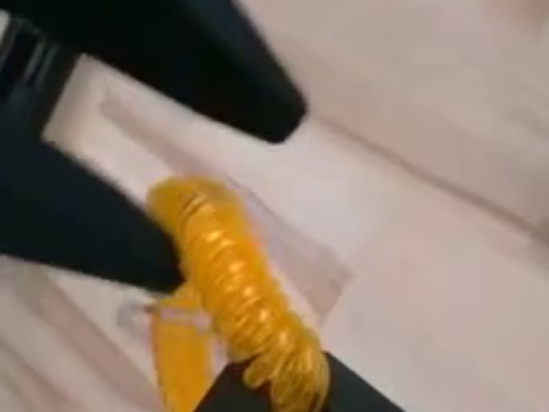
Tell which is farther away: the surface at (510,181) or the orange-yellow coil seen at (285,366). surface at (510,181)
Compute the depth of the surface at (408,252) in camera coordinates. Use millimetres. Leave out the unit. 352
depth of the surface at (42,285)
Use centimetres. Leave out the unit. 50.3
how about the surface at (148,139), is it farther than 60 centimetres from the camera no
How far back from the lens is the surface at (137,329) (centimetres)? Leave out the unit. 44.3
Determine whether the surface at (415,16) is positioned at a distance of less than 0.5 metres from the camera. yes
